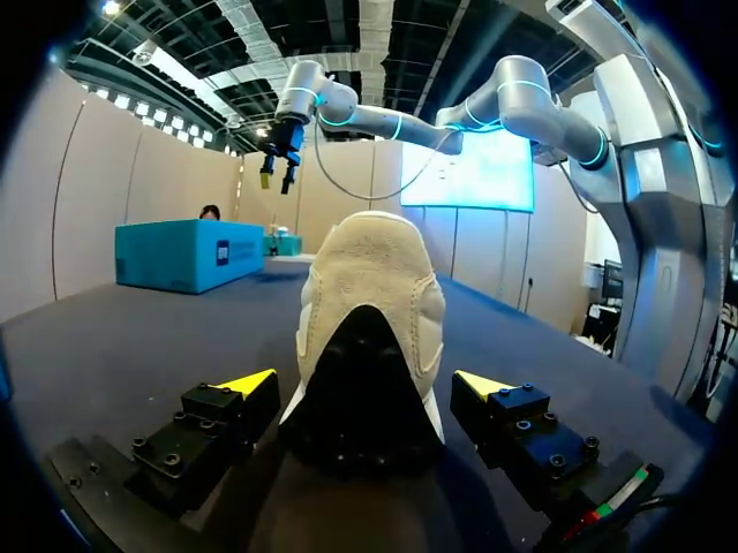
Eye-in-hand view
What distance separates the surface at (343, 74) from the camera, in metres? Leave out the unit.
3.614
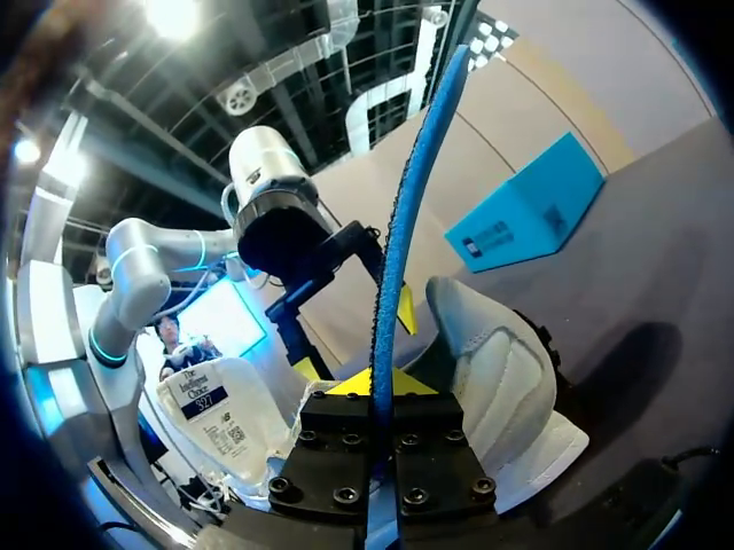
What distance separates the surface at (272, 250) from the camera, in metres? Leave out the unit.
0.186
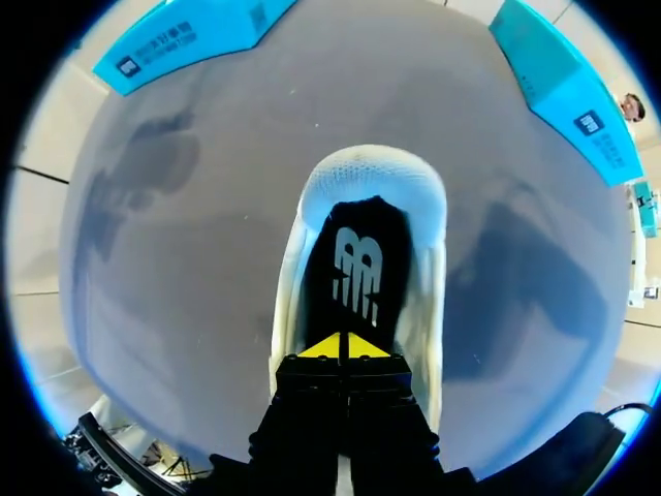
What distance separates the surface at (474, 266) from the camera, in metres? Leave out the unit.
0.173
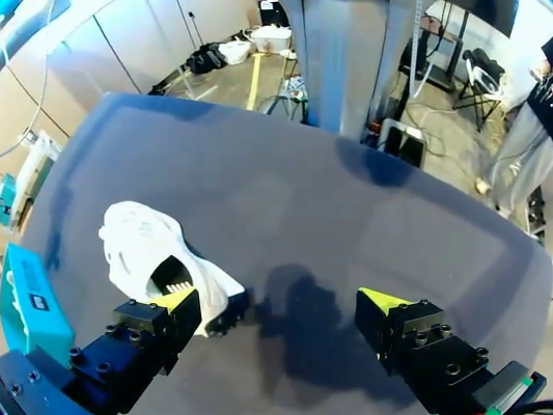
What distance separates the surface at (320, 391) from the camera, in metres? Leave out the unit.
0.216
